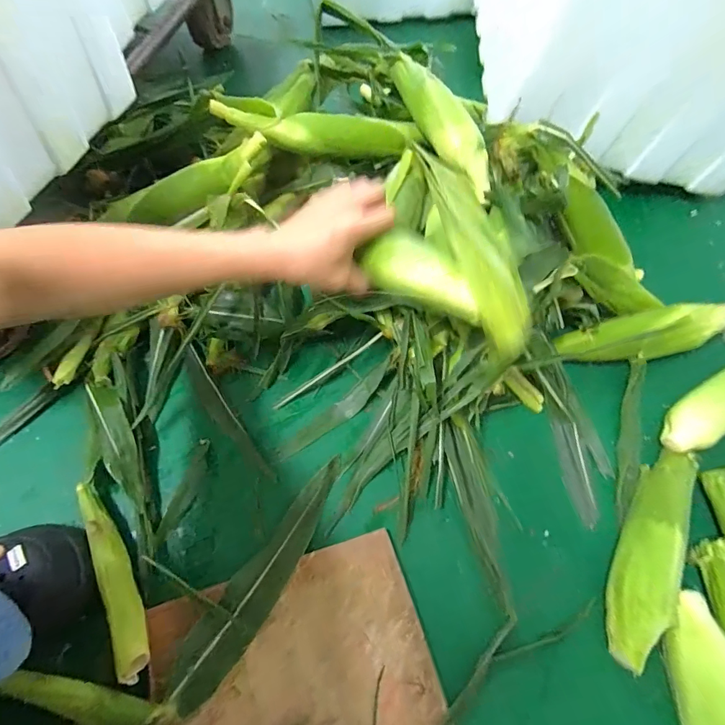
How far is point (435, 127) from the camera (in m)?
0.548
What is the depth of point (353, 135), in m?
0.579
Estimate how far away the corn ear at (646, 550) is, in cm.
45.1
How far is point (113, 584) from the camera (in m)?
0.413
